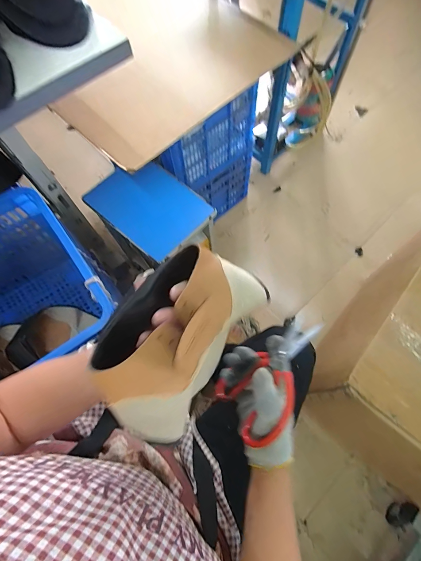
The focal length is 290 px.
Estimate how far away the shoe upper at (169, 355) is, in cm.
26.0
